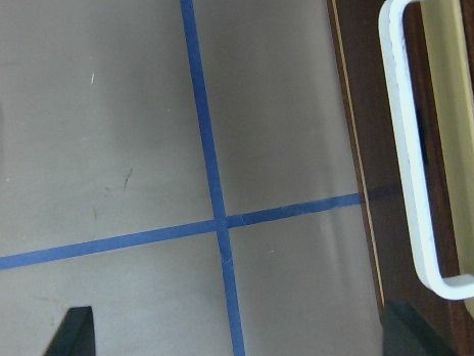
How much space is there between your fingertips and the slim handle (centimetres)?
about 15.8 cm

